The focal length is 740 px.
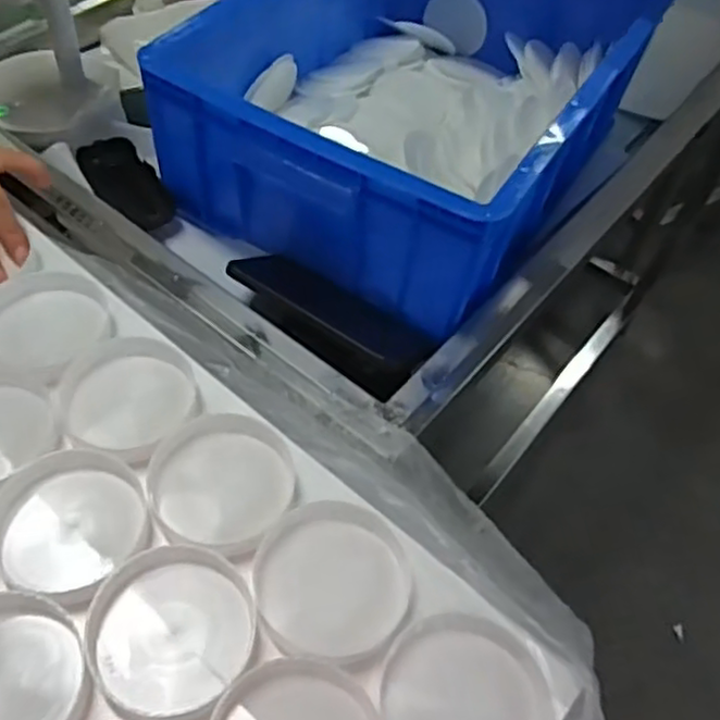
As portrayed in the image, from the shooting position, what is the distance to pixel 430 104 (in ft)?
2.328

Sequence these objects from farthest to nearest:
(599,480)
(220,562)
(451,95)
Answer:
(599,480)
(451,95)
(220,562)

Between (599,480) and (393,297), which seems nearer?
(393,297)

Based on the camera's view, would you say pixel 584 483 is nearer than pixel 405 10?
No

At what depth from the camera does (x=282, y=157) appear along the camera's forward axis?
0.520m

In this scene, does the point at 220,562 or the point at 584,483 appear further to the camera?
the point at 584,483

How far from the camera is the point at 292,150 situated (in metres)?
0.512

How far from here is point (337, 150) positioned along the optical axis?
502mm

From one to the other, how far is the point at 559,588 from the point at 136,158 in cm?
103.3

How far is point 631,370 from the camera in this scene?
1.914 metres

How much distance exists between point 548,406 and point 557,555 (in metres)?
0.269

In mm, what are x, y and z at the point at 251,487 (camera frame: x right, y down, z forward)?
(-60, 70, 409)

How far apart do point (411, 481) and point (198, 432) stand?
0.480 feet

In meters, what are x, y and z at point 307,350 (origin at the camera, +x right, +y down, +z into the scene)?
(-0.038, -0.007, 0.528)

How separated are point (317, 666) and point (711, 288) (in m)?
1.790

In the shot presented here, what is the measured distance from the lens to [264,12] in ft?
2.175

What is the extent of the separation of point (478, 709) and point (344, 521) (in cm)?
11.0

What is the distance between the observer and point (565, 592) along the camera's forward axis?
131.5 cm

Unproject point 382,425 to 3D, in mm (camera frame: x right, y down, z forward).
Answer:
(14, 43, 493)

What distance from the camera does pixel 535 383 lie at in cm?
152.8

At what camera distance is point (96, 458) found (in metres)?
0.400

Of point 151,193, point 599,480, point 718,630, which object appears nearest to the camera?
point 151,193

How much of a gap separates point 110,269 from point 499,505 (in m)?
0.989
